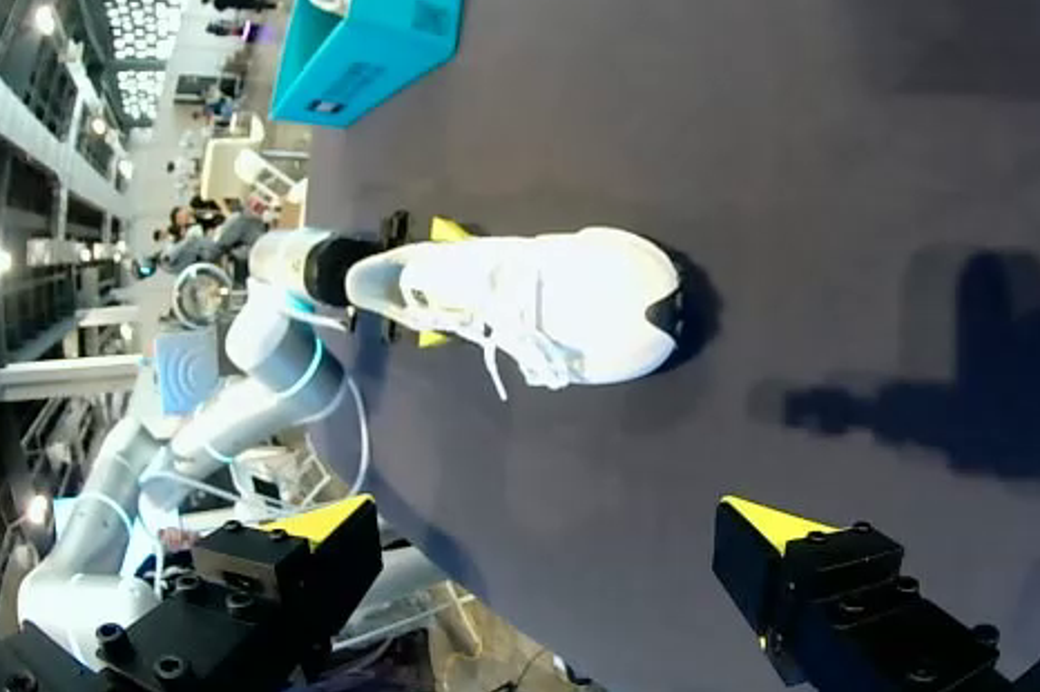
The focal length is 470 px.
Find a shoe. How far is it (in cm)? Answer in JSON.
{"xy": [579, 309], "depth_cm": 27.2}
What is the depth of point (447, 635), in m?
2.195
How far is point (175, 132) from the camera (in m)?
5.422
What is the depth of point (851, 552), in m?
0.069
